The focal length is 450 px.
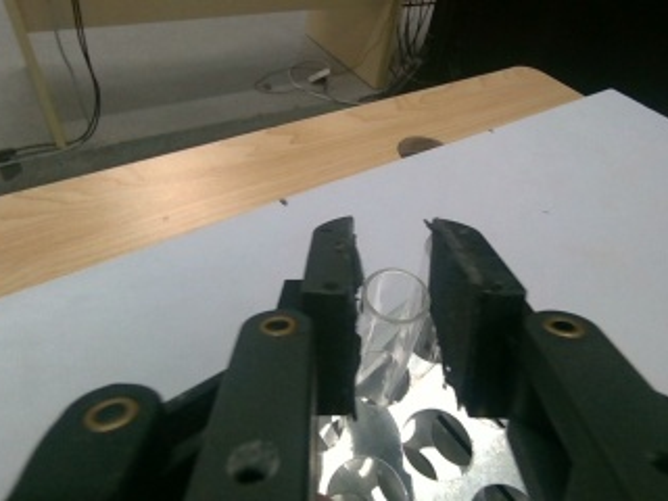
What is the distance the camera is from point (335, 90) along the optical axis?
1.810 metres

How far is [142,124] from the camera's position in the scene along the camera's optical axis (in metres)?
1.520

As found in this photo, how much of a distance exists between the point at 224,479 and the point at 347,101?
182.3 cm

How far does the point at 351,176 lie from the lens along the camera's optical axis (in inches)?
12.22

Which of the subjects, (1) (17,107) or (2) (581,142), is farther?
(1) (17,107)

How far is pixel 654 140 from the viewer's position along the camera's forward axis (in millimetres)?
397

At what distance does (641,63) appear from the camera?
3.250 feet

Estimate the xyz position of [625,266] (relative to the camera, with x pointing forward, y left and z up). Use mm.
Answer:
(282, -185, -10)

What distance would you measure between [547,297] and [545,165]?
139mm

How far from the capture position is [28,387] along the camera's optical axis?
190 millimetres

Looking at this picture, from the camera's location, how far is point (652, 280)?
27.5cm

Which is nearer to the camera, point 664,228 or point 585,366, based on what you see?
point 585,366

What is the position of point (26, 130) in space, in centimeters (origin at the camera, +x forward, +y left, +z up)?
(143.7, 96.5, 37.7)

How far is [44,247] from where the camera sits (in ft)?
0.869

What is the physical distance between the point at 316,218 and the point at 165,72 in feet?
5.812

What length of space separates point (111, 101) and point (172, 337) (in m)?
1.646

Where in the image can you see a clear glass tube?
(393, 314)

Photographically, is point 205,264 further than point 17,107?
No
